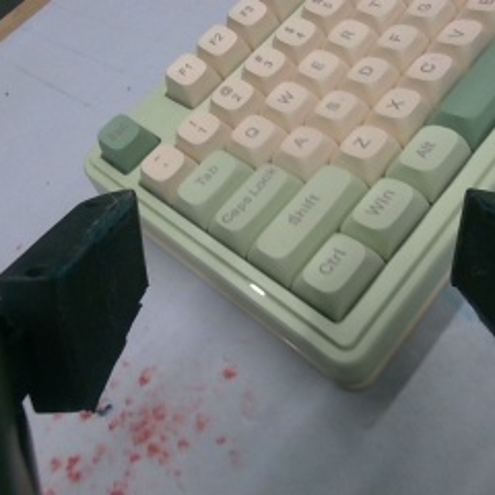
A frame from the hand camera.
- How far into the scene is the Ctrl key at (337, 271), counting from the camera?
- 124 millimeters
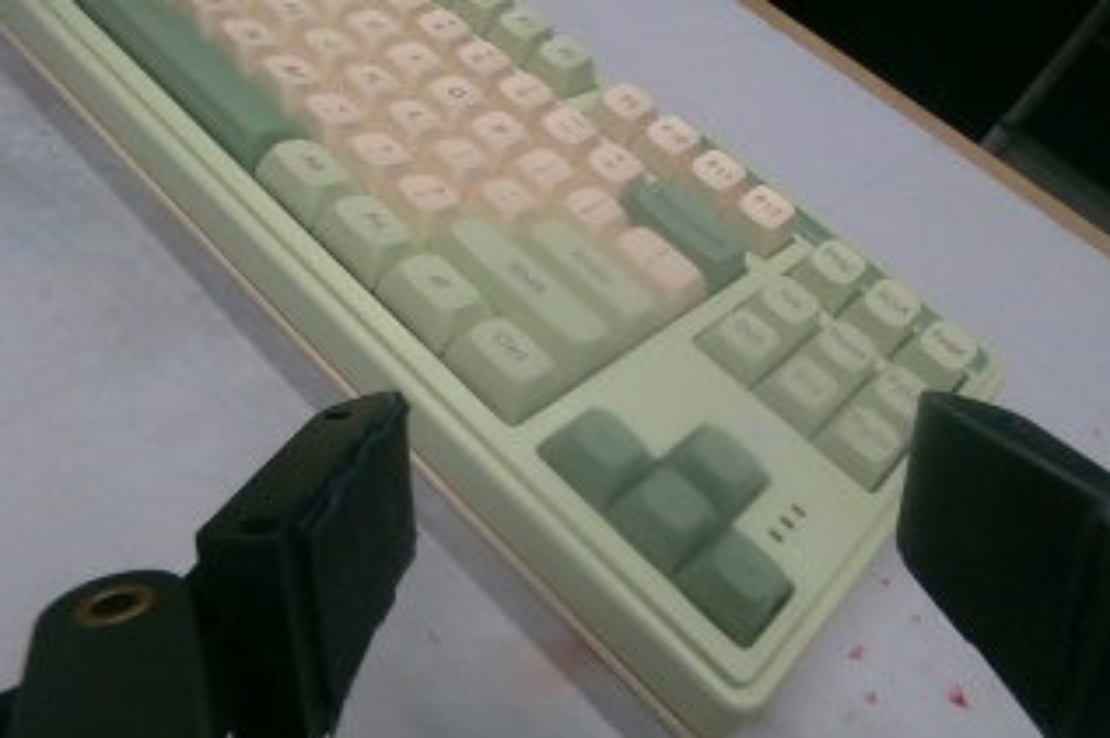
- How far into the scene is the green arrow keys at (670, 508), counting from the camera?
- 152 millimeters
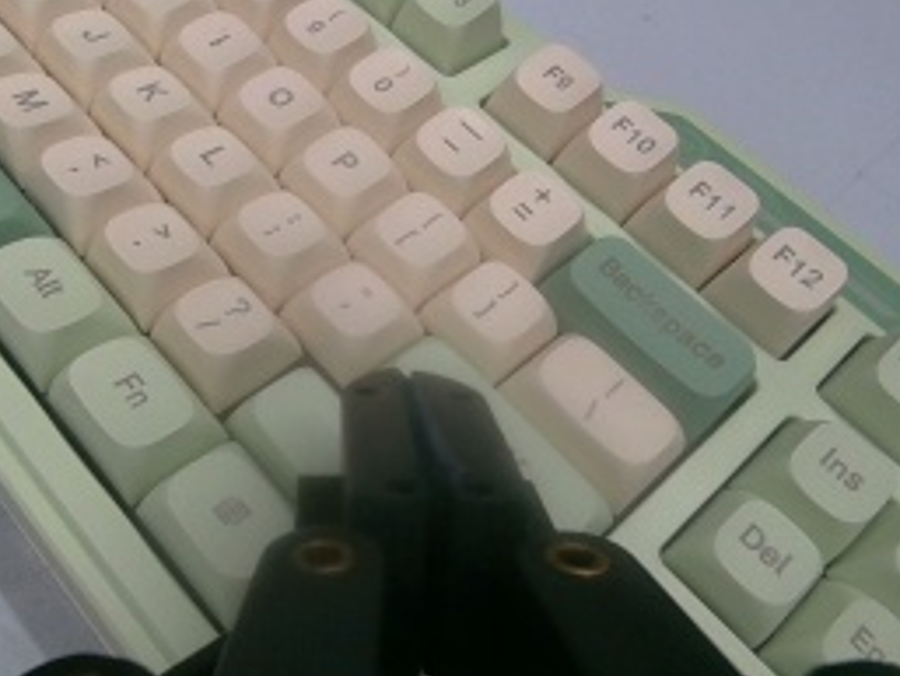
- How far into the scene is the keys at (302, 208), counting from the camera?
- 130 millimeters
